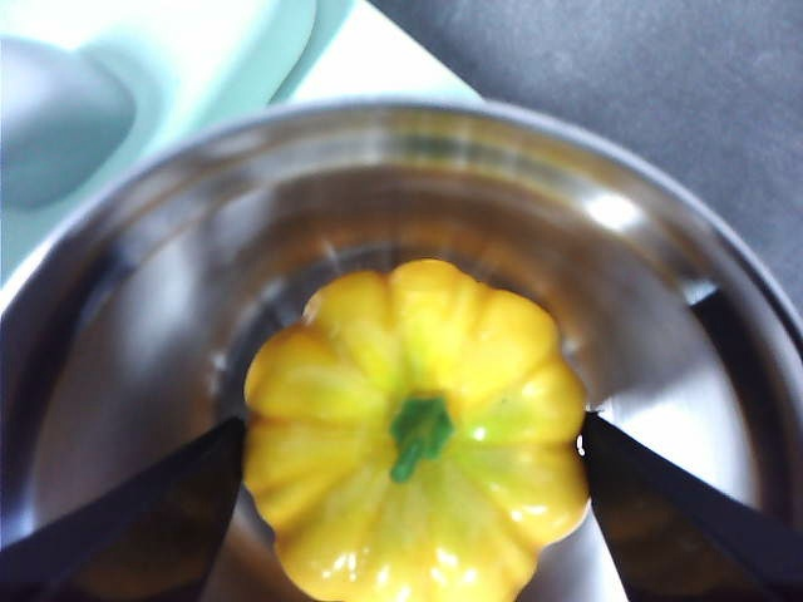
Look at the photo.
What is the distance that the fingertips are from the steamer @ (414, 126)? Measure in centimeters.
Approximately 6.5cm.
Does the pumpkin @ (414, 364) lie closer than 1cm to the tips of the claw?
nope
